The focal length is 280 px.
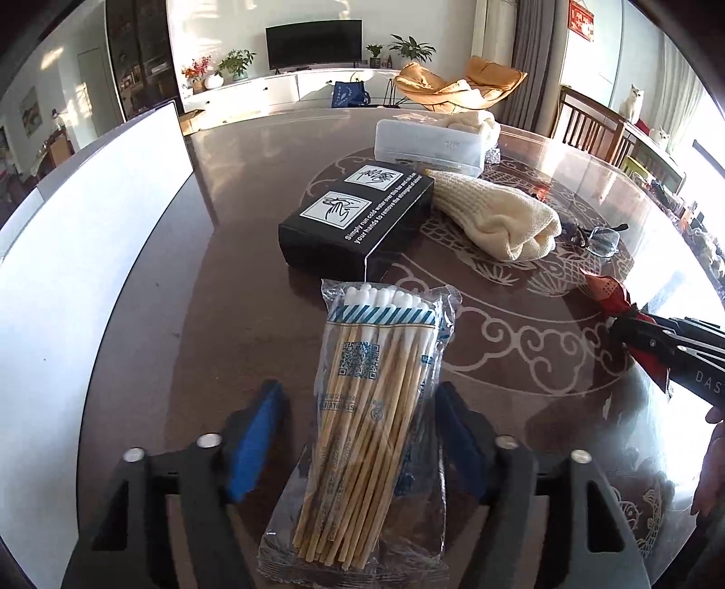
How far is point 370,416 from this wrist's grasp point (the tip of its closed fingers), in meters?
0.03

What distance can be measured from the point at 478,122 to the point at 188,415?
33.1 cm

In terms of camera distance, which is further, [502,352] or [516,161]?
[516,161]

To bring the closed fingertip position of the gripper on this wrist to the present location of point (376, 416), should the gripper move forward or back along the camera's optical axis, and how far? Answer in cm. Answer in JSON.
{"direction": "back", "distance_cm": 3.1}

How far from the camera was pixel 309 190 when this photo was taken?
26.4 cm

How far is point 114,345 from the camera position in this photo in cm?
16.1

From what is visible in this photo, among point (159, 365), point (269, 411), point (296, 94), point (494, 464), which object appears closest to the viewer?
point (494, 464)

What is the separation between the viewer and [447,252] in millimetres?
210

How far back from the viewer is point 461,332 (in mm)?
169

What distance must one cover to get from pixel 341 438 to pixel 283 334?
0.09 meters

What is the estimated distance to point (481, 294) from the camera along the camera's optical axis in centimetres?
18.6

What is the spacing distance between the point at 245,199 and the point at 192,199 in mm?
80

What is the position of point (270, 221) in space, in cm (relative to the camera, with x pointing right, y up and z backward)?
(-7.6, 8.3, -23.4)

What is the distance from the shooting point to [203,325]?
173 mm

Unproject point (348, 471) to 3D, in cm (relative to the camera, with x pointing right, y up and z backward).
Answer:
(-0.2, -5.7, -9.1)

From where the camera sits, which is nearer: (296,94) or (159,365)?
(159,365)

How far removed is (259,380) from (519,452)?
13.5 centimetres

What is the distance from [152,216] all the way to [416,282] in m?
0.28

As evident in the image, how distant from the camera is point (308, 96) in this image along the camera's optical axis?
208.5 centimetres

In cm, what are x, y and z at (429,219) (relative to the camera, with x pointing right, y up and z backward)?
(6.6, 8.4, -23.1)

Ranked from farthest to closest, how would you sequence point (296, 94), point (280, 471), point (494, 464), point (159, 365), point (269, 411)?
point (296, 94)
point (159, 365)
point (280, 471)
point (269, 411)
point (494, 464)

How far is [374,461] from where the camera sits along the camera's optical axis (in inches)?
3.66

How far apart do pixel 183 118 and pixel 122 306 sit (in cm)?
286.0

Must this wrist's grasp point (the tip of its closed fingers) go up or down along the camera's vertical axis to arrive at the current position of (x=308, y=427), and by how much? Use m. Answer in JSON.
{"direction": "down", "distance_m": 0.024}

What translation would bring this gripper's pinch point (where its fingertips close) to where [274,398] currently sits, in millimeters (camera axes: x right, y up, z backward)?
(-31, 2, 27)

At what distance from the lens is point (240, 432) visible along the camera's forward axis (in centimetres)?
7.7

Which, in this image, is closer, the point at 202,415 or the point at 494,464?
the point at 494,464
